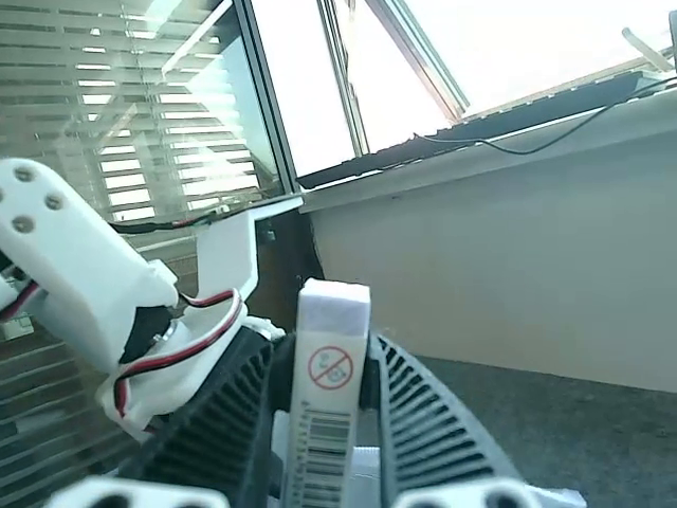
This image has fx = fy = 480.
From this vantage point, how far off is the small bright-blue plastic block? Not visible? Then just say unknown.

unknown

In this photo, does the small white block lie less than 30 cm from the point the shot was taken from? Yes or no? Not visible? Then just say unknown.

Yes

